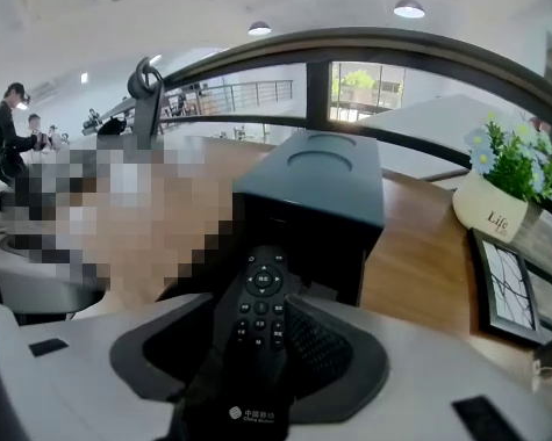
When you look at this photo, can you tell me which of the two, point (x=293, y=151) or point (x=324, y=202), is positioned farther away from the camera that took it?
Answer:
point (x=293, y=151)
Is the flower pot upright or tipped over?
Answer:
The flower pot is standing upright.
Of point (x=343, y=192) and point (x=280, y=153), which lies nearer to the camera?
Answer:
point (x=343, y=192)
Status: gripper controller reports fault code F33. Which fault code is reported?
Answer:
Fault code F33
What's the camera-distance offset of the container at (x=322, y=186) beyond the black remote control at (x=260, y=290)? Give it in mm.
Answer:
32 mm
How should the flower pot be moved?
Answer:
Grip the pot gently, keeping it upright.
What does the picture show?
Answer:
A gripper holds a black remote control in front of a dark teal box on a wooden table, with a potted plant and a framed picture to the right.
